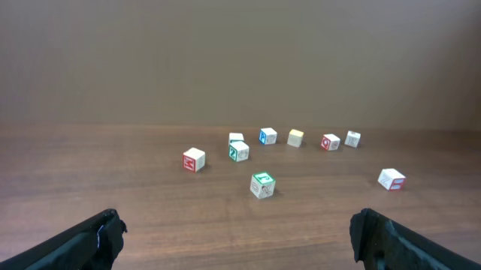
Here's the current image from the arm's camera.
Which is nearer to the fingertips of the gripper, the green-faced cube near (x=237, y=147) or the whitish drawn-on cube near (x=263, y=181)?
The whitish drawn-on cube

